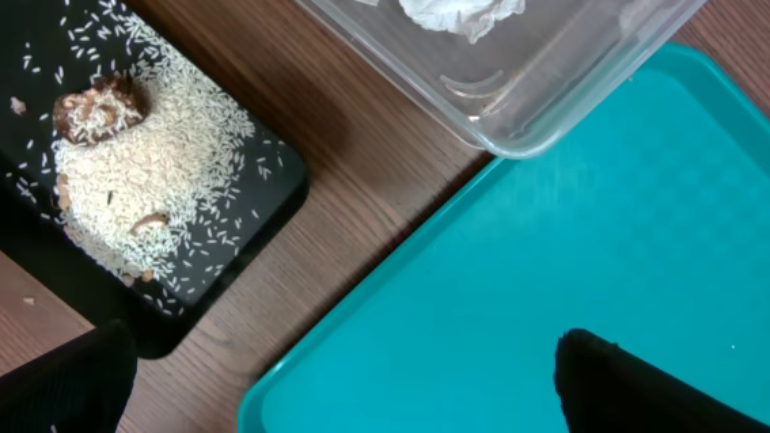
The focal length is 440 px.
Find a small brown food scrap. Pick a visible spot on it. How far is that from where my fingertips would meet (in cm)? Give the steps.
Where the fingertips would meet: at (342, 346), depth ≈ 9.5 cm
Small brown food scrap: at (97, 113), depth ≈ 28.4 cm
Forward = object depth - fingertip depth = 28.4 - 9.5 = 18.9 cm
Right of the fingertips ≈ -16.1 cm
Down from the fingertips ≈ -8.4 cm
Distance = √(forward² + right² + down²) = √(18.9² + (-16.1)² + (-8.4)²) = 26.2 cm
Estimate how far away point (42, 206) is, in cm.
32.5
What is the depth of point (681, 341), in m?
0.311
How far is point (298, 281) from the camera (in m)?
0.326
